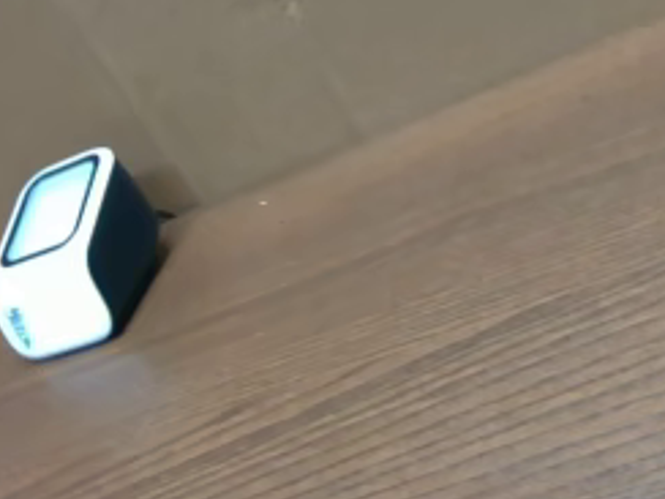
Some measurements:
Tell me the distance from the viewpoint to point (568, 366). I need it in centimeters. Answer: 36.4
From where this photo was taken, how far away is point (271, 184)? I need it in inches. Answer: 26.8
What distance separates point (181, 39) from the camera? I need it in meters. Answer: 0.635
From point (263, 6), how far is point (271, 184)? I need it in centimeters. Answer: 13.9
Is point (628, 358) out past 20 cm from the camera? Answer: yes
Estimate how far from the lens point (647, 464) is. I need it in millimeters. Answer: 308
